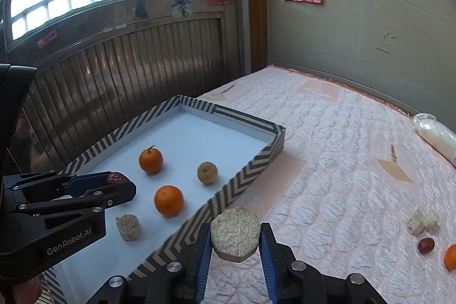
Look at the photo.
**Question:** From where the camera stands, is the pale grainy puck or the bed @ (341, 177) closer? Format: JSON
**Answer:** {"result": "pale grainy puck"}

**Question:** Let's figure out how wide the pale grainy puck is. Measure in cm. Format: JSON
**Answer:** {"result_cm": 2.8}

